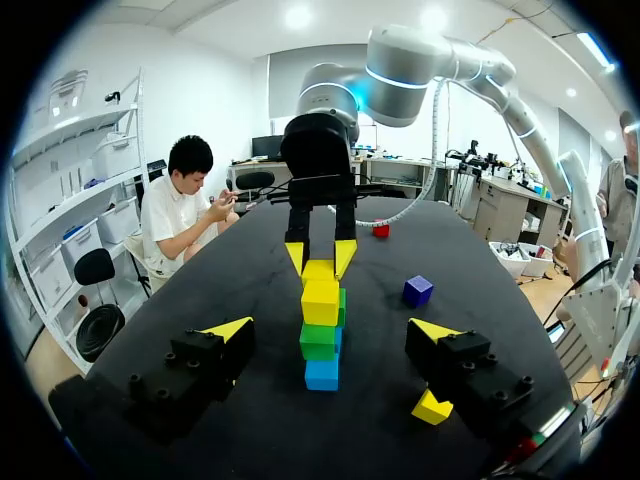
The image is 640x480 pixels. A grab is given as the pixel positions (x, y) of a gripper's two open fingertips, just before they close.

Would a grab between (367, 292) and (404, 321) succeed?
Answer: No

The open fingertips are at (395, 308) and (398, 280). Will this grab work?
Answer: No

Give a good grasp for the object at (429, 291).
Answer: [[397, 284], [435, 308]]

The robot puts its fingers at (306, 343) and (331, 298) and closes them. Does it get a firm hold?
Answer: No

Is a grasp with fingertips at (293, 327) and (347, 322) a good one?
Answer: Yes

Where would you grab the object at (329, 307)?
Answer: [[291, 319], [349, 315]]

